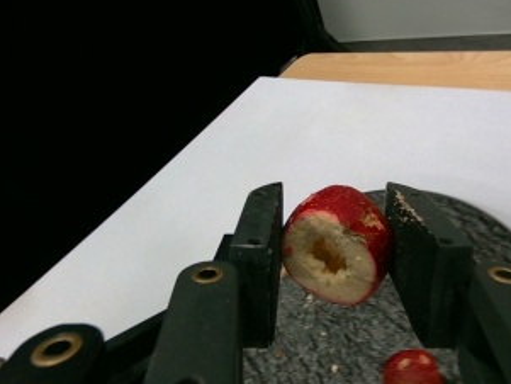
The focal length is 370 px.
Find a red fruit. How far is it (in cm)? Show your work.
Position in the image: (409, 367)
Endpoints: (384, 366), (437, 366)
Apparent size = 437 - 384 = 53 px
Actual size: about 2.6 cm
Depth = focal length * actual size / apparent size = 370 * 2.6 / 53 = 18.2 cm
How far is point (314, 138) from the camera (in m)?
0.411
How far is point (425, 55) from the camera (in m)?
0.443
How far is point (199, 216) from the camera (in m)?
0.407
